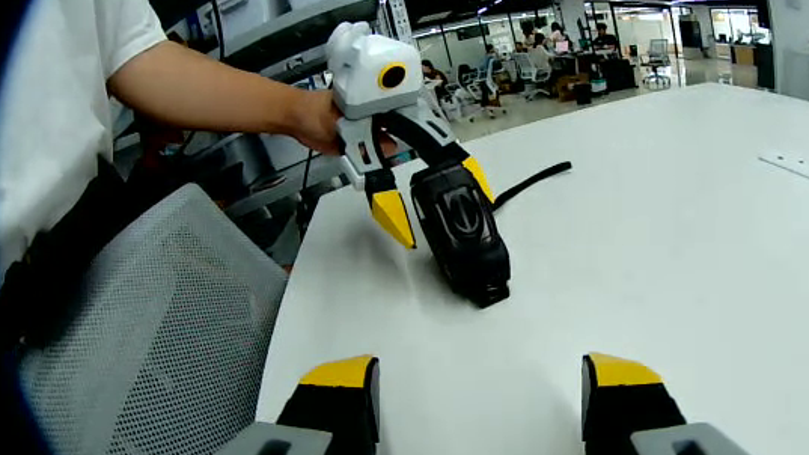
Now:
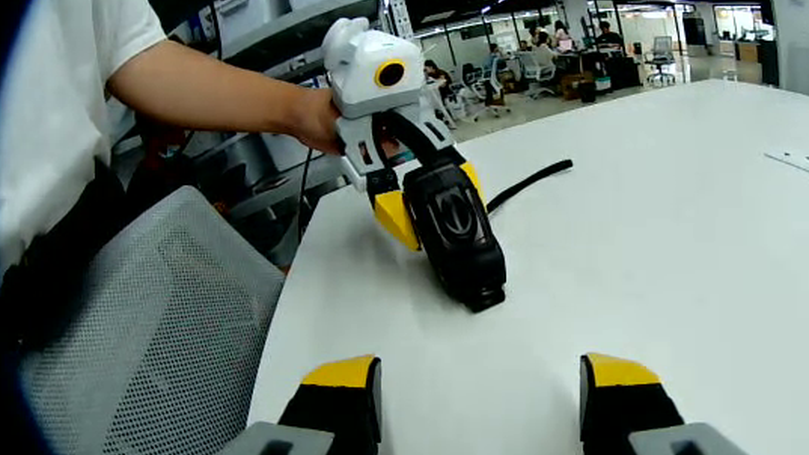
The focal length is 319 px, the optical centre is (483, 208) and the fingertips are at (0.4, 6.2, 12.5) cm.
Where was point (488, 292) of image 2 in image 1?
[493, 288]
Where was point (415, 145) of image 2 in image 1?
[420, 146]
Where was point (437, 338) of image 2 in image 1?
[438, 336]
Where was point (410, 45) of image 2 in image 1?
[411, 49]
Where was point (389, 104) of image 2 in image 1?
[390, 105]
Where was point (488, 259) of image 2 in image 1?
[493, 258]
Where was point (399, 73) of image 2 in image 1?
[401, 75]
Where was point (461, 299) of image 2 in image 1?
[467, 294]
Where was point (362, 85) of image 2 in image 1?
[365, 87]
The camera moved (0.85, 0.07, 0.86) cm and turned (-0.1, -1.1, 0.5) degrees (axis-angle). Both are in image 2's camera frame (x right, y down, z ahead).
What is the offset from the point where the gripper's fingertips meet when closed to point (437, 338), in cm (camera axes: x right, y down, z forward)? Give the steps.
In image 1: (438, 336)
Lens distortion: small
Without the rotation = (438, 336) rotated by (0.1, 1.1, -0.5) degrees = (445, 335)
Shift in x = 445 - 437 = 8 px, too small to triangulate
Depth ≈ 18.8 cm
Right of the camera ≈ -2.9 cm
Down from the camera ≈ 8.2 cm
From the fingertips = (right, down, depth) - fingertips = (-2.9, 8.2, 18.8) - (0.4, 6.2, 12.5) = (-3.3, 2.0, 6.3) cm
Between the fingers? no
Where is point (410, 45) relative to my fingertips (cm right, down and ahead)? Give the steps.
In image 1: (411, 49)
Lens distortion: too large to triangulate
Depth ≈ 23.1 cm
Right of the camera ≈ -5.9 cm
Down from the camera ≈ -13.2 cm
From the fingertips = (right, down, depth) - fingertips = (-5.9, -13.2, 23.1) - (0.4, 6.2, 12.5) = (-6.3, -19.4, 10.6) cm
Between the fingers? no
